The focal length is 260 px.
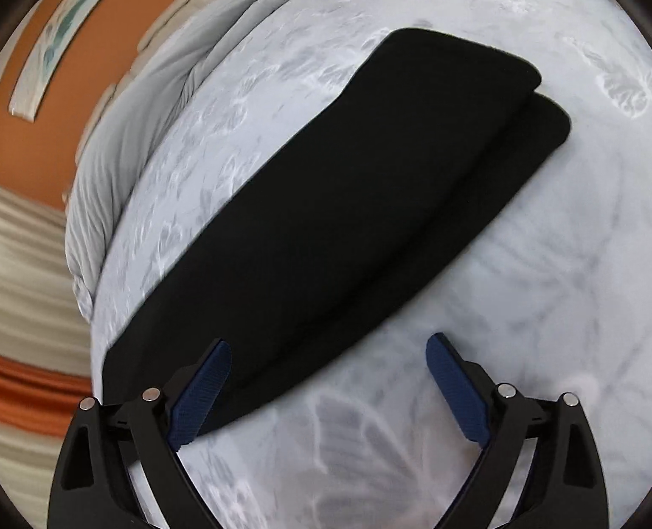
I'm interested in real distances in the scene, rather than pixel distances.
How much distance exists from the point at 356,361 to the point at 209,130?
0.410 metres

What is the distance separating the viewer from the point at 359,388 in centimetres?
11.2

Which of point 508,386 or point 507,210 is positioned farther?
point 507,210

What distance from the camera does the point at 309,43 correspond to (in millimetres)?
260

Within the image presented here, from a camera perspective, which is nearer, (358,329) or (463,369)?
(463,369)

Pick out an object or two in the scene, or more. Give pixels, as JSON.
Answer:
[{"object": "pants", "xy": [349, 201]}]

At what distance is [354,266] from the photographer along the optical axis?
0.401 feet

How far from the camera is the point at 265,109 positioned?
0.250m

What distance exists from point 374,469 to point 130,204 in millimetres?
928

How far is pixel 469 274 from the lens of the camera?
9.9 centimetres

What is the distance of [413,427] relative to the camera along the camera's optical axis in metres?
0.092

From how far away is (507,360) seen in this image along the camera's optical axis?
79 mm

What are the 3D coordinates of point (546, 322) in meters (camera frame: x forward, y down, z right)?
(0.073, 0.023, 0.087)

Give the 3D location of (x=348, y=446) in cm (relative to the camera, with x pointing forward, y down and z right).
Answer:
(10.4, 8.9, 1.1)

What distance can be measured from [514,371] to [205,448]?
0.734 ft

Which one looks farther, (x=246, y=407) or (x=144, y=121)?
(x=144, y=121)

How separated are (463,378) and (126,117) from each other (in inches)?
39.27

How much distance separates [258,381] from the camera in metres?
0.144
